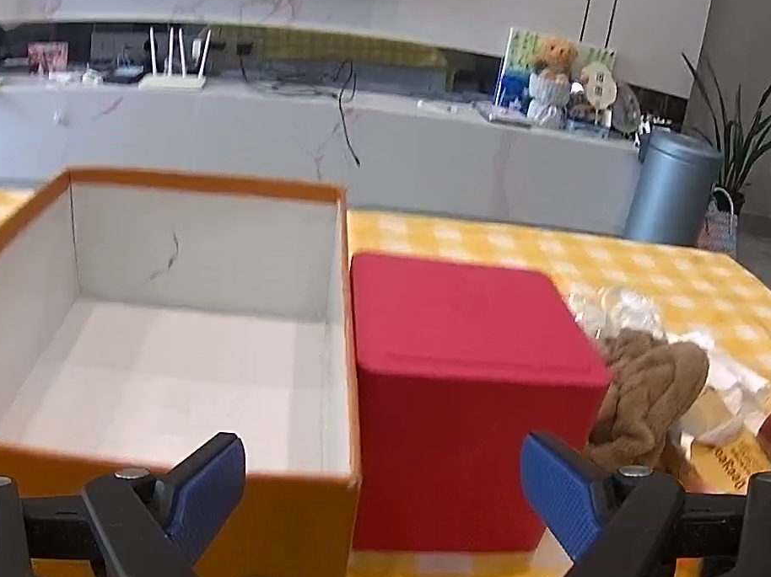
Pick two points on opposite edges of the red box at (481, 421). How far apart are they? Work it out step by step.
Physical span ≈ 15.2 cm
Edge pixels: (480, 266), (482, 551)
Span in the image = √((482 - 480)² + (551 - 266)²) = 285 px
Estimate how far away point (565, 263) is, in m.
0.67
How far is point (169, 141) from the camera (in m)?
1.66
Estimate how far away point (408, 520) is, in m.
0.29
